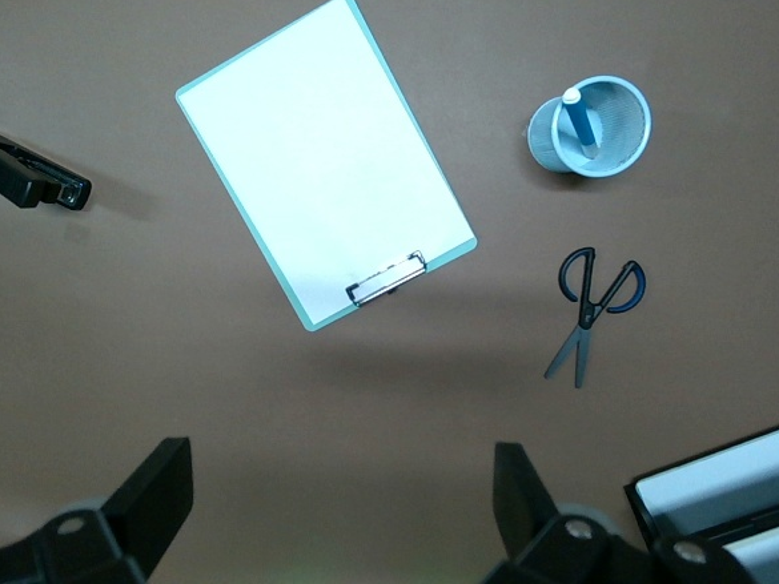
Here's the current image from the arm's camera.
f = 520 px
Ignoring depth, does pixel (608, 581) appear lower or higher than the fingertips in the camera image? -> Lower
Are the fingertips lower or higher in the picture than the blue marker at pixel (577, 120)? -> Lower
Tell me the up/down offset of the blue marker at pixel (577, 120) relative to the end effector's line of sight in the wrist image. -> Up 16.0cm
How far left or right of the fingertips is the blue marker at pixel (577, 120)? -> Right 19.8cm
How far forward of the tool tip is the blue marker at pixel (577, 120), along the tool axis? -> 33.7cm
